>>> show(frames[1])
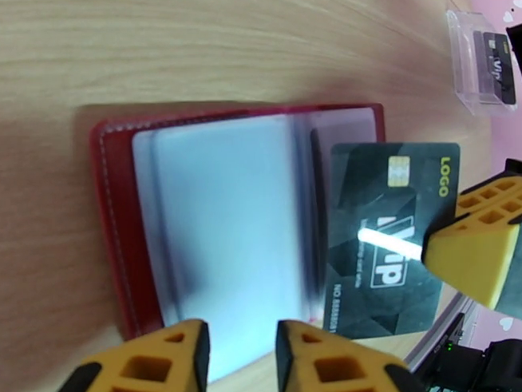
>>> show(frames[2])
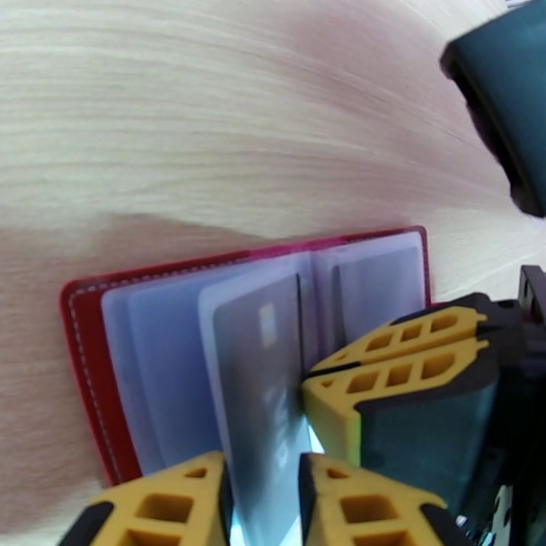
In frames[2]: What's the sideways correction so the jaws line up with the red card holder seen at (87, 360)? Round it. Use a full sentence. Measured left/right from the fingertips, the red card holder seen at (87, 360) sits 0.05 meters to the left.
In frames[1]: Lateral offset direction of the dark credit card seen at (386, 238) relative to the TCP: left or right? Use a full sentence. To grasp the dark credit card seen at (386, 238), the jaws have to slide right.
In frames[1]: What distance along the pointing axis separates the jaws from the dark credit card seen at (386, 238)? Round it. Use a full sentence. Only counting the approach direction, the dark credit card seen at (386, 238) is forward of the fingertip plane by 0.04 meters.
